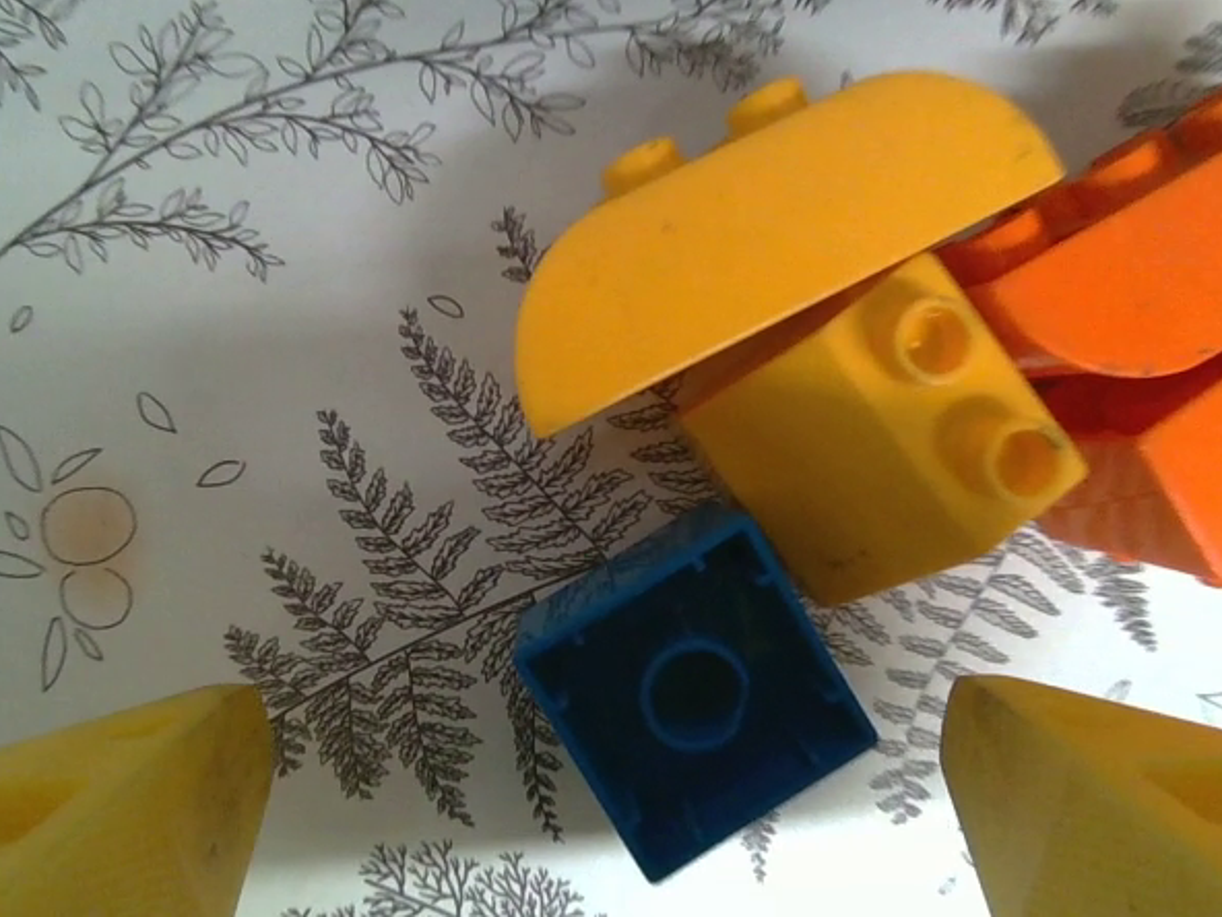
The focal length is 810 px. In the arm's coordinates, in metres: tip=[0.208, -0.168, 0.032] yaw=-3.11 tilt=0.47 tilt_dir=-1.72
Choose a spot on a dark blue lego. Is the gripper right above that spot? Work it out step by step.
Dark blue lego: pixel (678, 668)
Spot straight below the gripper: (605, 712)
Offset right in the picture ≈ 0.009 m
Offset up in the picture ≈ 0.005 m
Picture right, in the arm's axes = (cos(yaw), sin(yaw)) = (cos(-3.11), sin(-3.11)) = (-1.000, -0.032)
Picture up, in the arm's axes = (-sin(yaw), cos(yaw)) = (0.032, -1.000)
Move = offset right * picture right + offset up * picture up = 0.009 * (-1.000, -0.032) + 0.005 * (0.032, -1.000) = (-0.009, -0.005) m
New position = tip + move = (0.208, -0.168) + (-0.009, -0.005) = (0.199, -0.173) m
Length of the move = sqrt((-0.009)^2 + (-0.005)^2) = 0.010 m
Lined up (within 0.02 m)? 0.010 < 0.02, so yes
